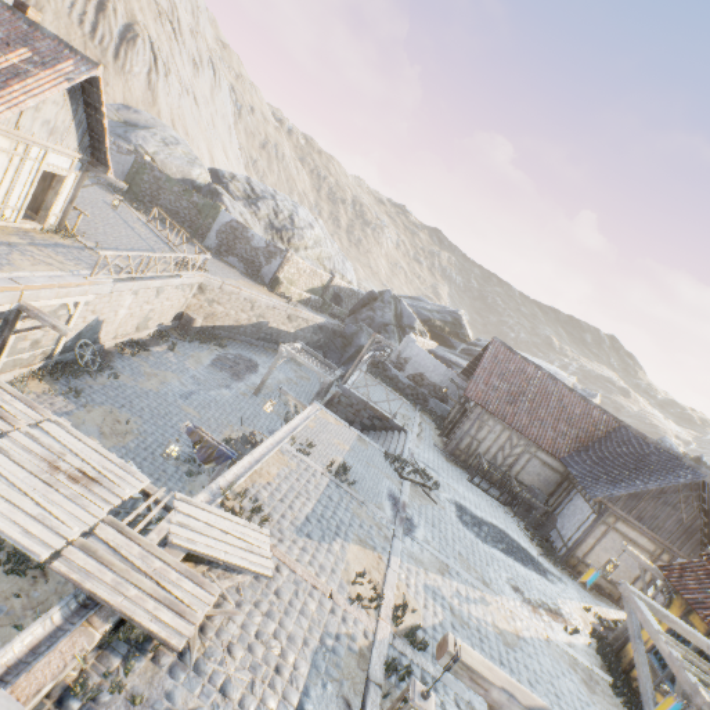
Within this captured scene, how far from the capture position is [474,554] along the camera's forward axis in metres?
13.7

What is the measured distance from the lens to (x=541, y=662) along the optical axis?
10626 mm

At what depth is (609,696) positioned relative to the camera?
36.2ft

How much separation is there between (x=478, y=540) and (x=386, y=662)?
26.7 ft

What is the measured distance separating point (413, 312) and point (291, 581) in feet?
117

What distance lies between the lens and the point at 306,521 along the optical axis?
10071mm

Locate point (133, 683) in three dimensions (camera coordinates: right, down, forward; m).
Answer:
(-2.63, 3.90, 5.19)

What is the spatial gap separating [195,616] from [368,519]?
20.7 feet

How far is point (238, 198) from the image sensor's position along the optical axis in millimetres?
38964

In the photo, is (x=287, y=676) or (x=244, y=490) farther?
(x=244, y=490)

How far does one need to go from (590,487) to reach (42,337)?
790 inches

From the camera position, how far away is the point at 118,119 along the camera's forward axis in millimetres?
35206

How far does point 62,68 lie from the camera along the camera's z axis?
1290 centimetres

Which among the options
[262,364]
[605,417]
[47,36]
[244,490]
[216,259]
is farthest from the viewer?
[216,259]

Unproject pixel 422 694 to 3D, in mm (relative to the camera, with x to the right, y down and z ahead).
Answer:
(651, 3265, 4224)

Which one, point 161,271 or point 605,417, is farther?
point 605,417

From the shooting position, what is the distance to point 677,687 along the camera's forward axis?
7480 millimetres

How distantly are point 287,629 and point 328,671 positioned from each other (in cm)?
90

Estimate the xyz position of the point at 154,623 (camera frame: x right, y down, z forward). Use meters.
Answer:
(-2.61, 3.50, 5.69)

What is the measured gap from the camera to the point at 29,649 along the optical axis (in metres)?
4.86

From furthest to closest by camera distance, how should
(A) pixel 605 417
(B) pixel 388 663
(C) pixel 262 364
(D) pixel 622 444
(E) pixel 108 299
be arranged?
(C) pixel 262 364 → (A) pixel 605 417 → (D) pixel 622 444 → (E) pixel 108 299 → (B) pixel 388 663

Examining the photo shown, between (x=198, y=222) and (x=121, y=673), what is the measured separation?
31532 mm

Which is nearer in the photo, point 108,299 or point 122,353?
point 108,299
